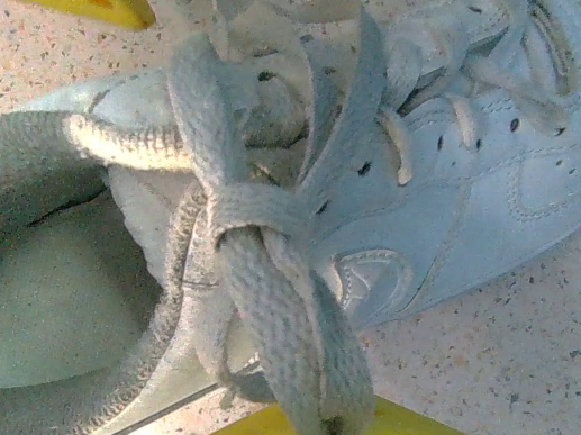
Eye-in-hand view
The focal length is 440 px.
[request] distance left right from fingers to the shoe near (480, 124)? Round it. Tell me briefly.
[reply] Around 4 cm right.
[request] Ignoring left-right and up-down, how far ahead of the fingers along the gripper's pointing direction is the shoe near (480, 124)? Round it. Tell me briefly.
[reply] Something like 4 cm.
